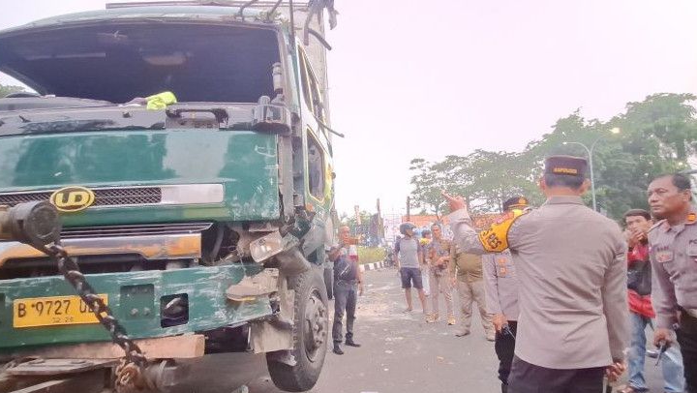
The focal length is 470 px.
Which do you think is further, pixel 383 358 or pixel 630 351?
pixel 383 358

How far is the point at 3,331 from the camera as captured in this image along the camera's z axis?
2.22 metres

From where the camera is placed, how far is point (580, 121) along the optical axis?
123 ft

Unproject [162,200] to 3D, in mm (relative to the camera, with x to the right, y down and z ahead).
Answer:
(-983, 23, 2457)

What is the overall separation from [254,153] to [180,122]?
435 mm

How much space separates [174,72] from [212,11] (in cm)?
55

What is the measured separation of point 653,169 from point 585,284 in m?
34.2

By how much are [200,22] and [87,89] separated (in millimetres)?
1279

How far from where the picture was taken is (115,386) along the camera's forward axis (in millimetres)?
2099

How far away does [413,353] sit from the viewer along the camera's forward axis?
217 inches

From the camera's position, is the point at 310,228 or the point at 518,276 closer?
the point at 518,276

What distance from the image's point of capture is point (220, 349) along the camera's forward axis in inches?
122

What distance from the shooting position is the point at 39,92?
3573 millimetres

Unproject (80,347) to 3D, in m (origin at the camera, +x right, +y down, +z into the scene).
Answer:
(-1.28, 0.72, 2.23)

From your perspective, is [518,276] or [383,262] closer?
[518,276]

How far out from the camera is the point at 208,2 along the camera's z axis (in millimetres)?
4047

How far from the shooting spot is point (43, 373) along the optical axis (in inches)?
80.0

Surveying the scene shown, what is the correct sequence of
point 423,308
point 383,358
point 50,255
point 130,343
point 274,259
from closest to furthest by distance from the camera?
point 50,255 → point 130,343 → point 274,259 → point 383,358 → point 423,308

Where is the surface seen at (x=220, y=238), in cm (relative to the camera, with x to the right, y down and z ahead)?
(-72, 24, 262)

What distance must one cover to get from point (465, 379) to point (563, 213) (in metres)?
2.81

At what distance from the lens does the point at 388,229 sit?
163ft

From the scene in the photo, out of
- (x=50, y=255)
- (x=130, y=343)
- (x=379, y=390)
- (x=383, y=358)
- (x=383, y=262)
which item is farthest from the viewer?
(x=383, y=262)

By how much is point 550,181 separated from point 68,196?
8.00ft
